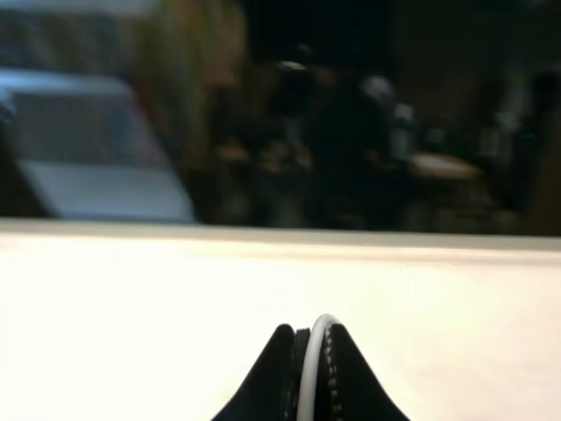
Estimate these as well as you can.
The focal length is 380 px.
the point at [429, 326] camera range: 60 cm.
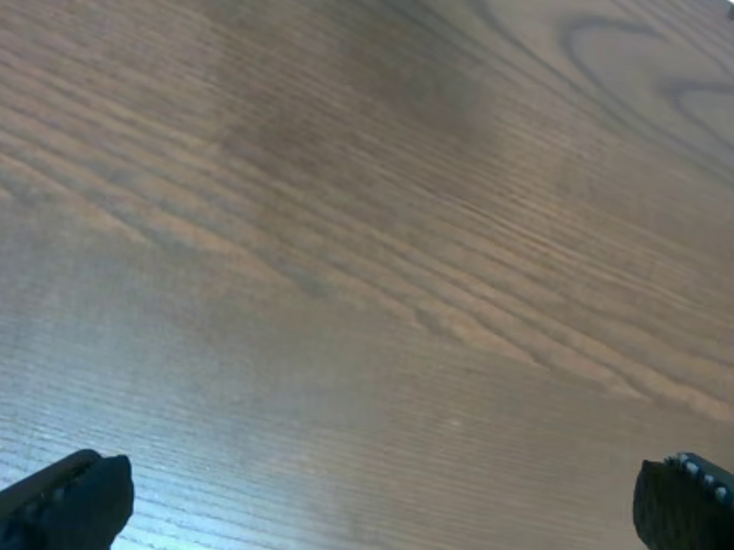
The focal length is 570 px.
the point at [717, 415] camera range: 45 cm.
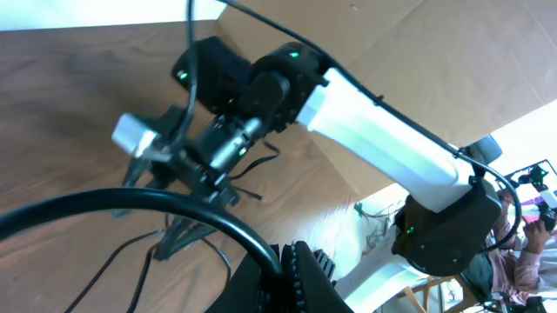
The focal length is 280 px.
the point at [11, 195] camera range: 39 cm.
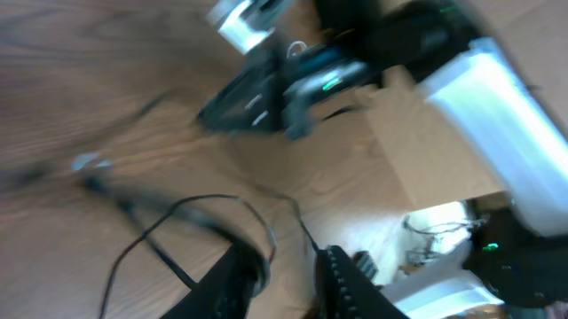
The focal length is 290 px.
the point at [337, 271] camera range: 8 cm.
